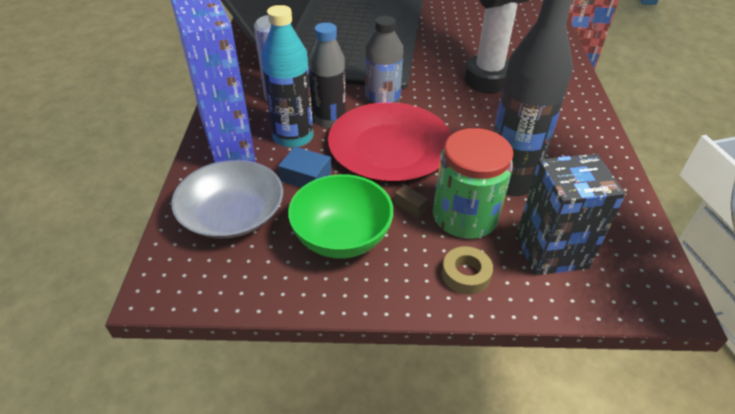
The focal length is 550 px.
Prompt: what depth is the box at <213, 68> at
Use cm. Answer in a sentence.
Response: The range from the camera to the box at <213, 68> is 68.8 centimetres.

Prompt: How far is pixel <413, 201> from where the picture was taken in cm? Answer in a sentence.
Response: The distance between the lens and pixel <413, 201> is 72.2 centimetres.

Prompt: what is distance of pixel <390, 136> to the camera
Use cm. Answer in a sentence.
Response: From the viewpoint of this photo, pixel <390, 136> is 85.0 centimetres away.

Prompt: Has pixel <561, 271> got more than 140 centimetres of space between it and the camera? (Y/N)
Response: N

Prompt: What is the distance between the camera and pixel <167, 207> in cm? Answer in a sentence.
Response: Relative to the camera, pixel <167, 207> sits at a depth of 74.2 centimetres.

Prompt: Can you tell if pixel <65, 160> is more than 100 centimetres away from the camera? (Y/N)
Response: Y

